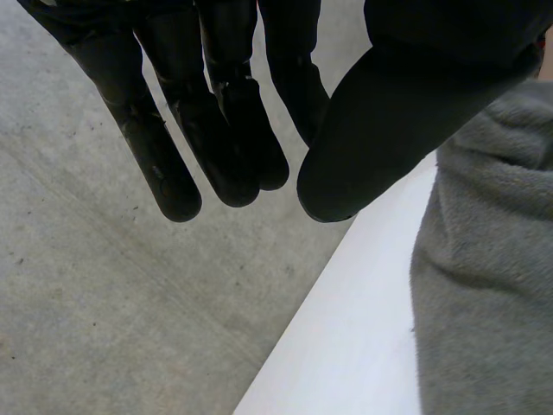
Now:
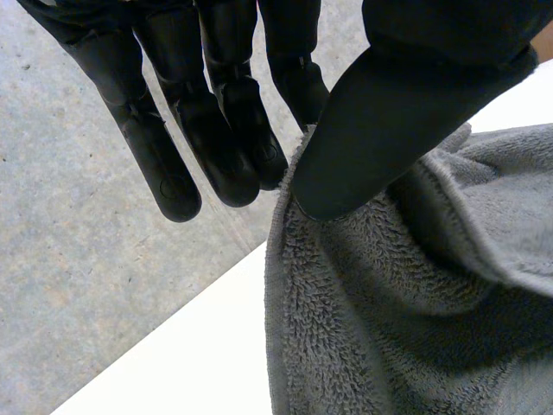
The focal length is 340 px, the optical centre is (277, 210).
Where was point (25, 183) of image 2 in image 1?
[37, 374]
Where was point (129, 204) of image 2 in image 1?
[140, 359]
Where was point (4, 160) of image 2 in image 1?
[13, 358]
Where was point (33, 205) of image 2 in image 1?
[48, 393]
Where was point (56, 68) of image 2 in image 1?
[47, 253]
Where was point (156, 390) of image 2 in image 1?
out of view
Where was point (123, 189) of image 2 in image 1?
[131, 347]
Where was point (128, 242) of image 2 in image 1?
[147, 397]
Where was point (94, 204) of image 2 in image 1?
[107, 371]
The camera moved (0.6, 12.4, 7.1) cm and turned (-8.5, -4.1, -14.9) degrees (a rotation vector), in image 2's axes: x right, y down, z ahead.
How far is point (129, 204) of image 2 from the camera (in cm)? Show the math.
Same point in image 1: (140, 359)
Lens distortion: small
Corrected for the turn = (140, 359) rotated by (8.5, 4.1, 14.9) degrees = (148, 266)
Shift in y = 266 − 204 = 62 px
Pixels from centre = 266 − 210 = 56 px
Depth = (focal length × move down − pixels from centre × move ahead) ÷ shift = (340 × 12.4 − 56 × 7.1) ÷ 62 = (4216 − 397.6) ÷ 62 = 3818.4 ÷ 62 = 61.6 cm
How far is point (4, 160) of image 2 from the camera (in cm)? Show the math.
Same point in image 1: (13, 358)
Lens distortion: small
Corrected for the turn = (13, 358) rotated by (8.5, 4.1, 14.9) degrees = (38, 234)
Shift in y = 234 − 160 = 74 px
Pixels from centre = 234 − 210 = 24 px
Depth = (focal length × move down − pixels from centre × move ahead) ÷ shift = (340 × 12.4 − 24 × 7.1) ÷ 74 = (4216 − 170.4) ÷ 74 = 4045.6 ÷ 74 = 54.7 cm
